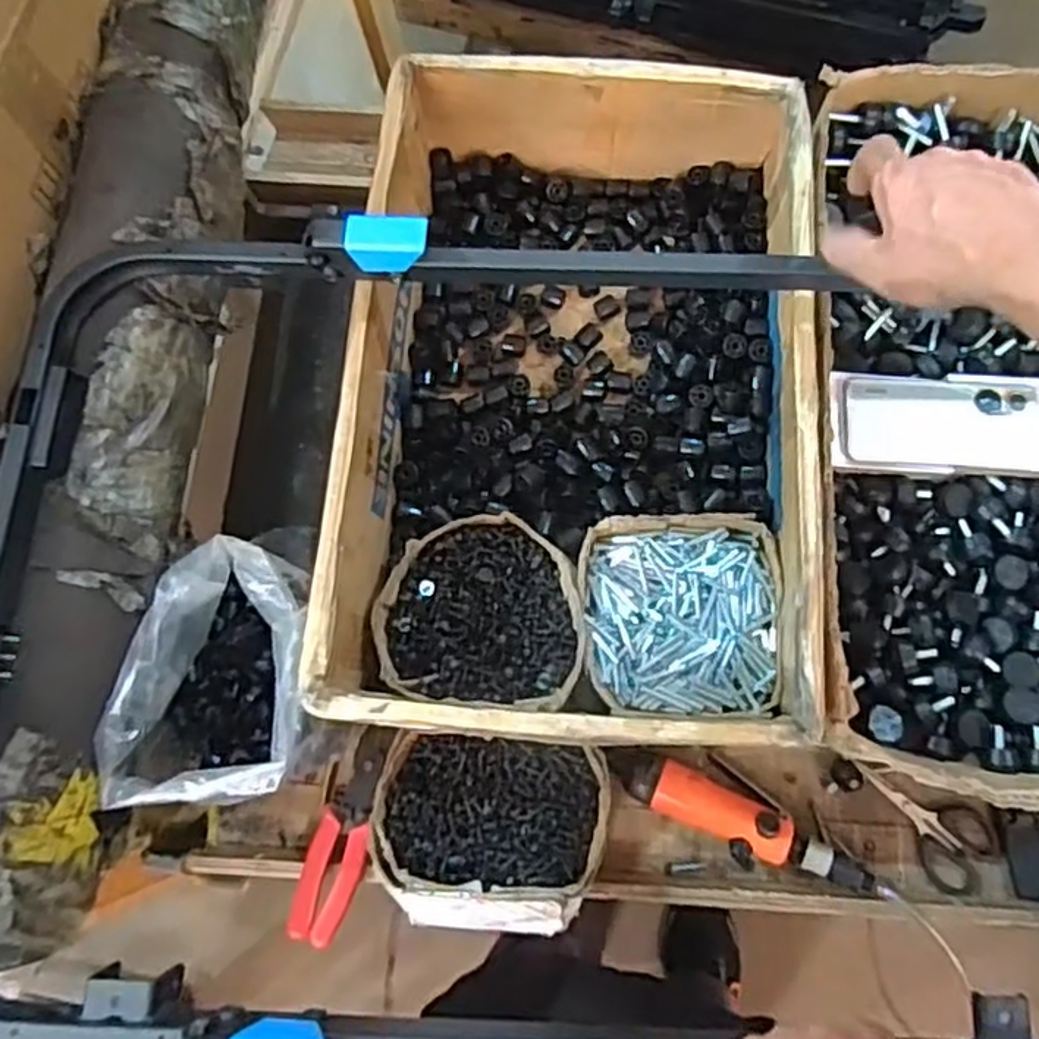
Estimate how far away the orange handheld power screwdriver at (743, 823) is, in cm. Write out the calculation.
Edge pixels: (609, 751), (867, 896)
Actual size parallel to the image plane ≈ 24.4 cm
Apparent size = √((867 − 609)² + (896 − 751)²) = 296 px
Focal length ≈ 860 px
Distance = focal length × actual size / apparent size = 860 × 24.4 / 296 = 70.9 cm
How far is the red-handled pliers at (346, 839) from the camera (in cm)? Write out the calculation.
Edge pixels: (381, 730), (309, 946)
Actual size parallel to the image plane ≈ 18.9 cm
Apparent size = √((381 − 309)² + (946 − 730)²) = 228 px
Distance = focal length × actual size / apparent size = 860 × 18.9 / 228 = 71.3 cm
